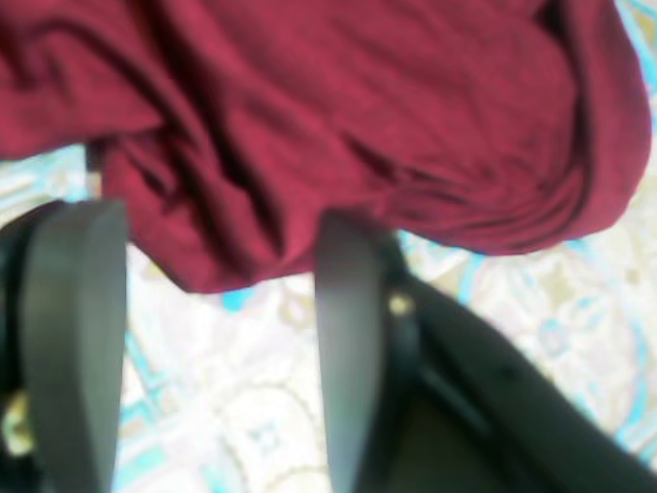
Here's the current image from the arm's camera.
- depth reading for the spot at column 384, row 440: 9.1 cm
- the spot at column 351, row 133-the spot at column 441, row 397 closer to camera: The spot at column 441, row 397
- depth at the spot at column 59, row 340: 8.3 cm
